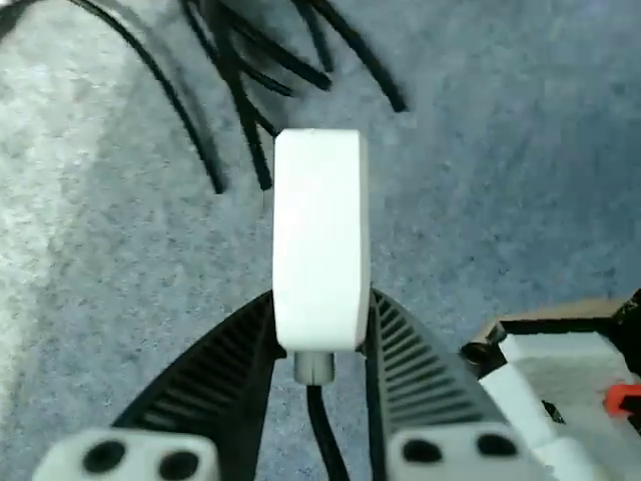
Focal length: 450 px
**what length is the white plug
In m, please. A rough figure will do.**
Best guess, 0.05 m.

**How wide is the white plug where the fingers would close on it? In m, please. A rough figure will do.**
About 0.02 m across.

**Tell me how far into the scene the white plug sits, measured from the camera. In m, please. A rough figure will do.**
It's roughly 0.11 m from the lens.

